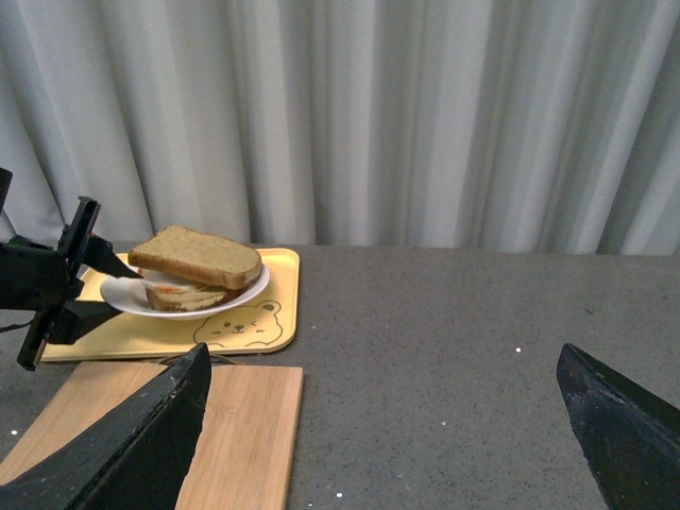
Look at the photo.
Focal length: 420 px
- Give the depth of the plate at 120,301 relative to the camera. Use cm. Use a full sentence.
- The scene depth at the plate at 120,301 is 47 cm.
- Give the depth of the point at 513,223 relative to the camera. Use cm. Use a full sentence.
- The scene depth at the point at 513,223 is 70 cm.
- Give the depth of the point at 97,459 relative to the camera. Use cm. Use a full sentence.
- The scene depth at the point at 97,459 is 6 cm.
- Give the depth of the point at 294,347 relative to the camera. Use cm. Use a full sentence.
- The scene depth at the point at 294,347 is 49 cm.
